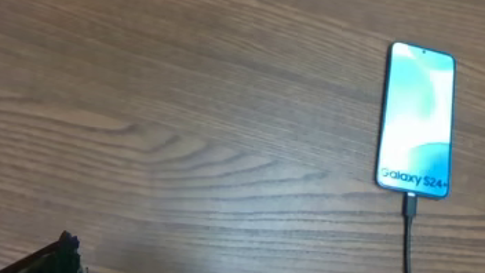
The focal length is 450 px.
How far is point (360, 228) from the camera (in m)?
0.42
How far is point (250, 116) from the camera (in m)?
0.43
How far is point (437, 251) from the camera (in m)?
0.43
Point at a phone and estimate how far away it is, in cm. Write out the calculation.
Location: (422, 68)
Endpoints: (412, 192), (424, 49)
Span in pixels = √((424 - 412)² + (192 - 49)²) = 144 px
Physical span ≈ 15.3 cm
Depth = focal length × physical span / span in pixels = 450 × 15.3 / 144 = 47.8 cm
